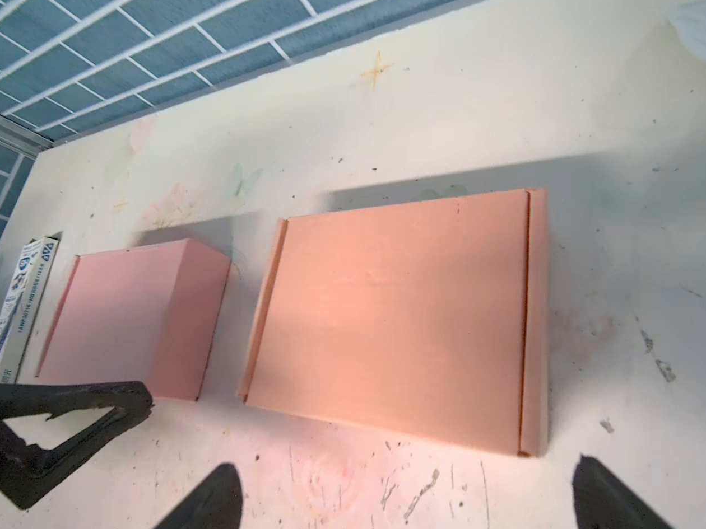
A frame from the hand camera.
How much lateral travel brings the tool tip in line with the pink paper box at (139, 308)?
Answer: Probably 18.6 cm left.
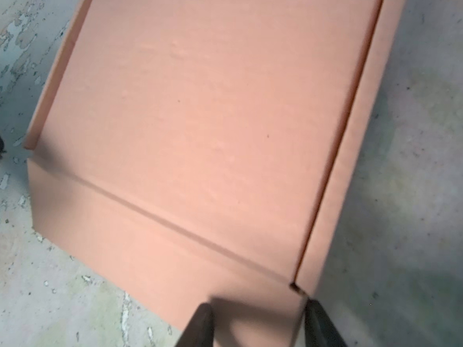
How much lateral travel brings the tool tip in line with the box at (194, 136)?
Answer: Probably 2.2 cm left.
